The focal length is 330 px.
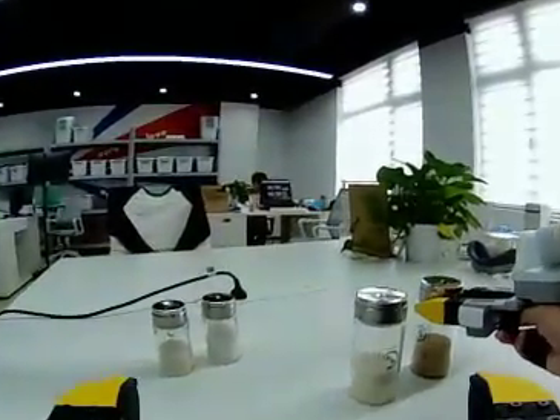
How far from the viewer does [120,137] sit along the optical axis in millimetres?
4912

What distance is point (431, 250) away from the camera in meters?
0.917

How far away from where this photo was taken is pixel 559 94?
5.180 feet

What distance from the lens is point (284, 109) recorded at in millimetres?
5904

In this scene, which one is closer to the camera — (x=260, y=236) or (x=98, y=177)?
(x=260, y=236)

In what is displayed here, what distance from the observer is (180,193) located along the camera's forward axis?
1.433 m

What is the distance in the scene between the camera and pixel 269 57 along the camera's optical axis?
4121 millimetres

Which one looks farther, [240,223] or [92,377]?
[240,223]

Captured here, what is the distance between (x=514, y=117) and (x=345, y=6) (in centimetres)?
201.3

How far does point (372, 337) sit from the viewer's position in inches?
11.19

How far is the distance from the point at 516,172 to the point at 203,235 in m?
2.298

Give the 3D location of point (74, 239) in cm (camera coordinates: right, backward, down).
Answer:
(-306.8, -407.1, 36.9)

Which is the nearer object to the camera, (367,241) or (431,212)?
(431,212)

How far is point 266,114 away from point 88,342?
18.641 ft

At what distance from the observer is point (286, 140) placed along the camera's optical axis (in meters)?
5.902

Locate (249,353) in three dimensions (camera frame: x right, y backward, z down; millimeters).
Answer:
(-45, -414, 197)

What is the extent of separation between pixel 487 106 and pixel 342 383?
276.5 cm

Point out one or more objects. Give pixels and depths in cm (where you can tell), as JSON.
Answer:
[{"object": "black cable", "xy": [112, 308]}, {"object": "taller bottle", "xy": [378, 345], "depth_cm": 28.2}, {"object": "green plant", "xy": [427, 200], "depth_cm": 92.6}]
